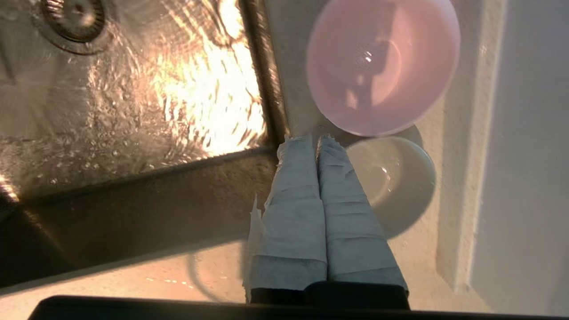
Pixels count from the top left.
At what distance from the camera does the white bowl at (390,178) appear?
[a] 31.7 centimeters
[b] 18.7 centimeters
[a] 31.7 centimeters
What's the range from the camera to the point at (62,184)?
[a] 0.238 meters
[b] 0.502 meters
[b] 0.502 meters
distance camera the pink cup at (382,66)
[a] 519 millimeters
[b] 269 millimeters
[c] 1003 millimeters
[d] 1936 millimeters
[b] 269 millimeters
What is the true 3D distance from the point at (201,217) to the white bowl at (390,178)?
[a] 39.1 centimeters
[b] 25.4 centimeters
[b] 25.4 centimeters
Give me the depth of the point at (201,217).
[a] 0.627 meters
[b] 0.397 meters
[b] 0.397 meters
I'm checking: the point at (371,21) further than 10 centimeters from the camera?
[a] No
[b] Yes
[b] Yes
